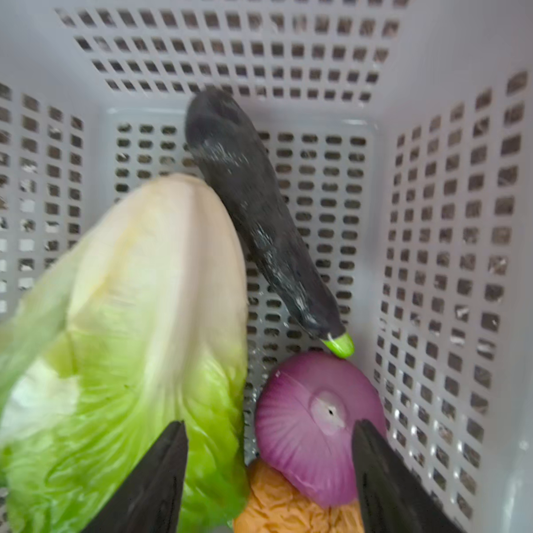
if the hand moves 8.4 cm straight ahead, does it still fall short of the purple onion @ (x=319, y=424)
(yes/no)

no

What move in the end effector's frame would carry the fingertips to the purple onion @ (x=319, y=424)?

right: 2.8 cm, then down: 4.6 cm, then forward: 3.9 cm

